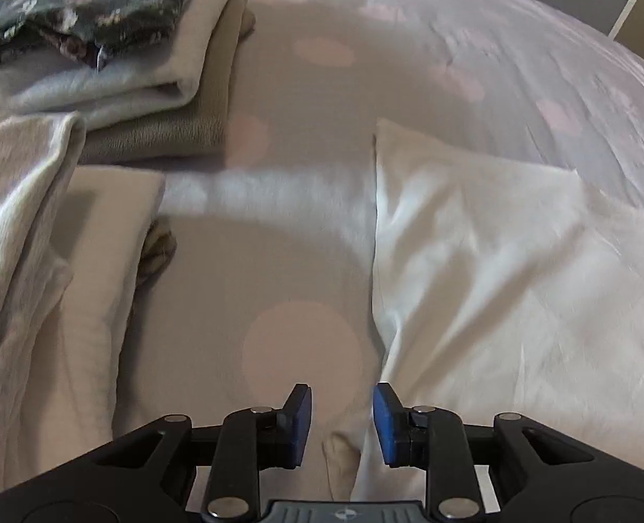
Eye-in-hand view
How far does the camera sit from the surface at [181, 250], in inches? 9.5 in.
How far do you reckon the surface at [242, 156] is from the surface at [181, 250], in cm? 9.2 cm.
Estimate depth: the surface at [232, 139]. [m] 0.298 m.
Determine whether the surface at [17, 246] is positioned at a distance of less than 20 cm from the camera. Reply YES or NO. YES.
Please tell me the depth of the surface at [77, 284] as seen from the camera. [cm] 16.2 cm.
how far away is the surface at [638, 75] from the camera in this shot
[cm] 66.0 cm.
